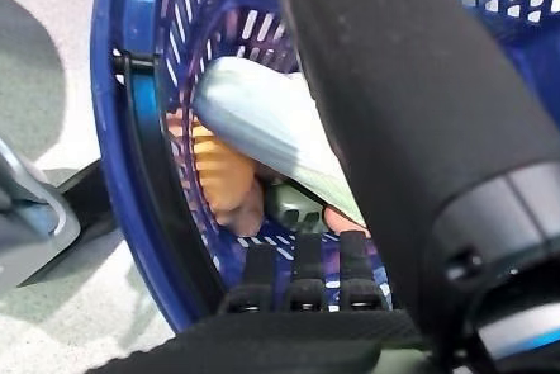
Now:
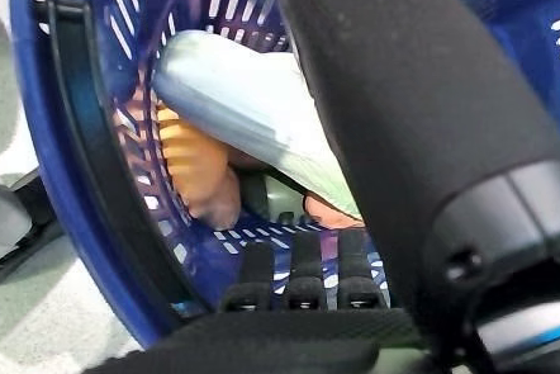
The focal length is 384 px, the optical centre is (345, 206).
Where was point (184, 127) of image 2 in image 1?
[216, 143]
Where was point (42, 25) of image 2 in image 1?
[118, 77]
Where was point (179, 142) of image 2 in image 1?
[211, 157]
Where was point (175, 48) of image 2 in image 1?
[214, 75]
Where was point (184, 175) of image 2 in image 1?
[214, 187]
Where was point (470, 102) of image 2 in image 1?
on the gripper
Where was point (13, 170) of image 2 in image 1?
[54, 176]
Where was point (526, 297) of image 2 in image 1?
on the gripper
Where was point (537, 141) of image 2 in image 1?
on the gripper
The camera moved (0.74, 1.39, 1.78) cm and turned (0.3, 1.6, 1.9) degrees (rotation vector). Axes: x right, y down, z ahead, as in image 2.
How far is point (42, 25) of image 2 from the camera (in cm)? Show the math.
In image 1: (118, 77)
Lens distortion: small
Without the rotation = (118, 77) rotated by (-0.3, -1.6, -1.9) degrees = (99, 85)
Disparity in y = 85 - 25 = 60 px
Pixels from centre = 85 - 206 = -121 px
Depth = (focal length * move down - pixels from centre * move ahead) / disparity = (384 * 1.39 - (-121) * 1.78) / 60 = (533.76 - (-215.38)) / 60 = 749.14 / 60 = 12.5 cm
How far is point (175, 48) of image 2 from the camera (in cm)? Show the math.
In image 1: (214, 75)
Lens distortion: small
Without the rotation = (214, 75) rotated by (-0.3, -1.6, -1.9) degrees = (198, 81)
Disparity in y = 81 - 48 = 33 px
Pixels from centre = 81 - 206 = -125 px
Depth = (focal length * move down - pixels from centre * move ahead) / disparity = (384 * 1.39 - (-125) * 1.78) / 33 = (533.76 - (-222.5)) / 33 = 756.26 / 33 = 22.9 cm
